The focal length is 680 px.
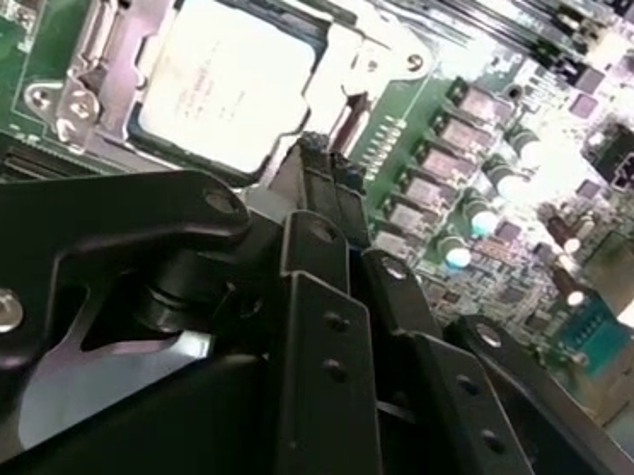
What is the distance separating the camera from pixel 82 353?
3.74 inches

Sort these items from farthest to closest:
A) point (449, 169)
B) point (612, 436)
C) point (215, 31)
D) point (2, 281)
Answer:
point (612, 436), point (449, 169), point (215, 31), point (2, 281)

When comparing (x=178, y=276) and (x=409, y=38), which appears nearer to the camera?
(x=178, y=276)

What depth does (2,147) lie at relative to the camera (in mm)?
193

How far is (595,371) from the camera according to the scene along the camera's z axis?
248 millimetres

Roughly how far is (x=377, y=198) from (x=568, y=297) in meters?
0.073

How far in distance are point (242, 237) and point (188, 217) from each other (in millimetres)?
12

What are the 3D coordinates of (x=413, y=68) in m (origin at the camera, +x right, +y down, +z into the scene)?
(0.027, -0.049, 0.197)

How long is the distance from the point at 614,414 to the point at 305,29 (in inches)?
6.45

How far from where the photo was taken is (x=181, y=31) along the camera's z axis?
0.179 metres

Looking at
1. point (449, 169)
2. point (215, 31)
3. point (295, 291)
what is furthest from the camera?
point (449, 169)

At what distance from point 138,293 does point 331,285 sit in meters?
0.030

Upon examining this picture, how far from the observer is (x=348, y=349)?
0.088m

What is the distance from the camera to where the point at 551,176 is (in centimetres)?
22.0

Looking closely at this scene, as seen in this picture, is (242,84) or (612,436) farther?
(612,436)

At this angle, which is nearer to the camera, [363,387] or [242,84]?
[363,387]

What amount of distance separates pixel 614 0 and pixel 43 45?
0.153 m

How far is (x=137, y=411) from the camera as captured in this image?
0.238 ft

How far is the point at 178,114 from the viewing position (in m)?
0.191

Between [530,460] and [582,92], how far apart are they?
13.5 cm

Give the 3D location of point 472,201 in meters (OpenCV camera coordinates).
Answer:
(0.050, -0.012, 0.221)

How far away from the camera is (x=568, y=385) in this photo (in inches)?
10.02

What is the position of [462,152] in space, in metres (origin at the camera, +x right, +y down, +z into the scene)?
(0.044, -0.026, 0.210)
